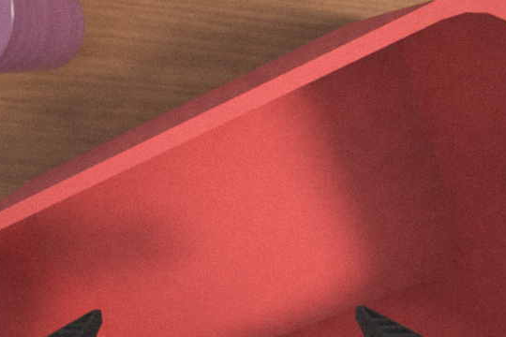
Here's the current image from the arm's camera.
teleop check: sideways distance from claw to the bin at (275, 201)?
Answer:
Roughly 3.1 cm right.
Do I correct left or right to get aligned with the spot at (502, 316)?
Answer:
That's right.
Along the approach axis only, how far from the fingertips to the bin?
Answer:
The bin: 8.4 cm.
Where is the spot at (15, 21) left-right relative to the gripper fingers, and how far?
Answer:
Roughly 7.9 cm left.
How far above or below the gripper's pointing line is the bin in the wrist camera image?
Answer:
About 1.6 cm up.
